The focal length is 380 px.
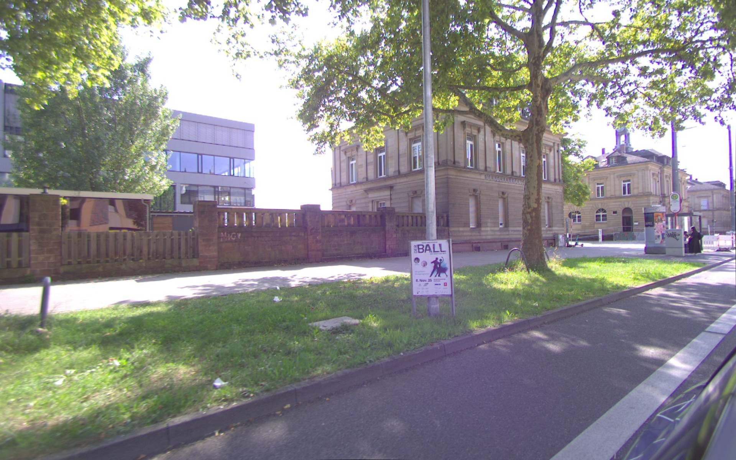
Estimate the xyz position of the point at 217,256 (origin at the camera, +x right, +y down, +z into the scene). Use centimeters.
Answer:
(-559, 113, 1463)

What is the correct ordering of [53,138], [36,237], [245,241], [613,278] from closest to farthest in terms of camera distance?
[613,278]
[36,237]
[245,241]
[53,138]

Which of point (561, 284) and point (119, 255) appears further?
point (119, 255)

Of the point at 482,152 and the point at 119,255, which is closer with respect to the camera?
the point at 119,255

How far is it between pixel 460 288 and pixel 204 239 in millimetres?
9900

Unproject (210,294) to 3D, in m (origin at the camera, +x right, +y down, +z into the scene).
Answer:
(-3.48, 1.51, 8.68)

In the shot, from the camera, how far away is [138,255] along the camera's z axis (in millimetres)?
12987

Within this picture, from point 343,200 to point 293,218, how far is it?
15.5 meters

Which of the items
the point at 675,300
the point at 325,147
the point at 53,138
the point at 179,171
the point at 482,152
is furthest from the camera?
the point at 179,171

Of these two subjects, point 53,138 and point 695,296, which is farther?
point 53,138

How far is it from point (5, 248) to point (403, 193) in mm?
20555

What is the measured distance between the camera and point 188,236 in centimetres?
1398

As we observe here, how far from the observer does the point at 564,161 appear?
3953 centimetres

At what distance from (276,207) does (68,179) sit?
13.6 metres

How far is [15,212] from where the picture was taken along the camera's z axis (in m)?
12.0

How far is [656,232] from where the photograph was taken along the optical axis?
75.2 feet

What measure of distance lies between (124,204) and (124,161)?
14.9 m

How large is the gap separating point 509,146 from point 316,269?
801 inches

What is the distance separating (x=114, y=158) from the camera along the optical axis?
21.8m

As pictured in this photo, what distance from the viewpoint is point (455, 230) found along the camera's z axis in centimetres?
2371

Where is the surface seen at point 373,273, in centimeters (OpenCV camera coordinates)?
(34, 149, 1223)

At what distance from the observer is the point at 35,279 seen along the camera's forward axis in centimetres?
1121

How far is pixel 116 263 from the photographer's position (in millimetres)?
12509
